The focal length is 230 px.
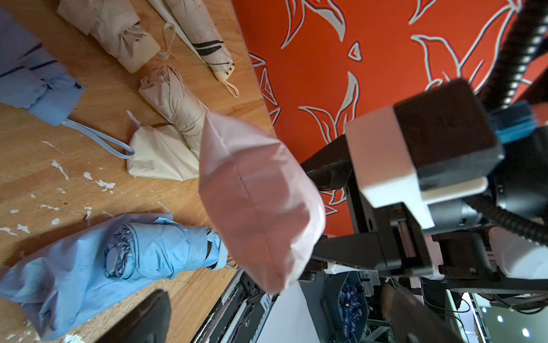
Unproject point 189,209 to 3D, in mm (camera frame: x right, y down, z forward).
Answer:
(-134, 57, 370)

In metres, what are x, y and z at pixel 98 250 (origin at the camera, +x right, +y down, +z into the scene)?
(-0.183, 0.077, 0.244)

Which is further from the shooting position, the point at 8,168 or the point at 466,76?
the point at 466,76

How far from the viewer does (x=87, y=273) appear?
0.23 meters

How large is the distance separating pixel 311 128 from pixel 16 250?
63.3 centimetres

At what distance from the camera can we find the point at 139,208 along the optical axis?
302 mm

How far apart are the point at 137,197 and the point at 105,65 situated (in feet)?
0.53

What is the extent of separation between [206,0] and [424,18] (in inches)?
18.95

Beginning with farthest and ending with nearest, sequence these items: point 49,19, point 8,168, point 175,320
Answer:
point 175,320 > point 49,19 > point 8,168

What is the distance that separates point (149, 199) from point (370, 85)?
0.56 metres

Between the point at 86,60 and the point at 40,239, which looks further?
the point at 86,60

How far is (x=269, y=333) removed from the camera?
1.626 feet

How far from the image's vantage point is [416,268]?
14.9 centimetres

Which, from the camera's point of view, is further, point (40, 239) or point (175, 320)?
point (175, 320)

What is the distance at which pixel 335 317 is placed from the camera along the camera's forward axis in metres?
0.75

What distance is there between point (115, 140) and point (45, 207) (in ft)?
0.30

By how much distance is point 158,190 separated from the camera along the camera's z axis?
0.33 m

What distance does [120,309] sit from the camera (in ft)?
0.87

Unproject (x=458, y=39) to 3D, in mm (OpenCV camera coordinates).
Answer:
(406, -272, 489)

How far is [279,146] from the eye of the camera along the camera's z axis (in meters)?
0.11

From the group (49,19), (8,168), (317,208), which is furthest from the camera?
(49,19)

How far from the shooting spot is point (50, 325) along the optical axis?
0.613 feet

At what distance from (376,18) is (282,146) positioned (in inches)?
23.08
